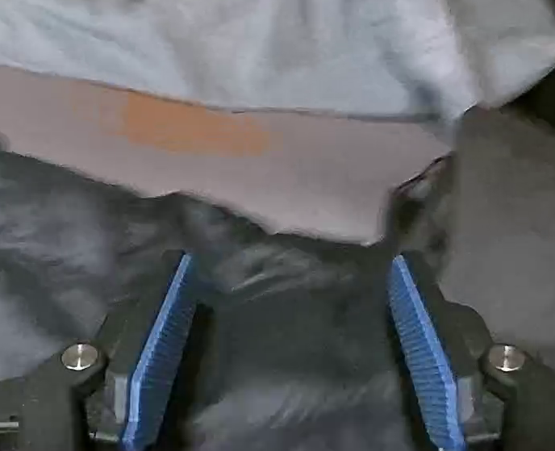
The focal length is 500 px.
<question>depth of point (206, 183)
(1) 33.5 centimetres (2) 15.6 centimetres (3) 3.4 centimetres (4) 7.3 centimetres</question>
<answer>(1) 33.5 centimetres</answer>
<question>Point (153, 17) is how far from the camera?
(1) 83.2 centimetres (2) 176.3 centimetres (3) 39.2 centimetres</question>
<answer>(3) 39.2 centimetres</answer>
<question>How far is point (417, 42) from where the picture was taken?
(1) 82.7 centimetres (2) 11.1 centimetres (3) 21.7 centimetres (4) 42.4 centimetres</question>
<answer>(4) 42.4 centimetres</answer>
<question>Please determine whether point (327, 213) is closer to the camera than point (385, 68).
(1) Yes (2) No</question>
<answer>(1) Yes</answer>
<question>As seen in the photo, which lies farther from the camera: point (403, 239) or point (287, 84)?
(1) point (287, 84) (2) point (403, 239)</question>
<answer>(1) point (287, 84)</answer>
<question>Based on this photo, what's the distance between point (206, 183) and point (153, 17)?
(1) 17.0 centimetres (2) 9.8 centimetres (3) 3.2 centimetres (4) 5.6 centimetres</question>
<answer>(1) 17.0 centimetres</answer>
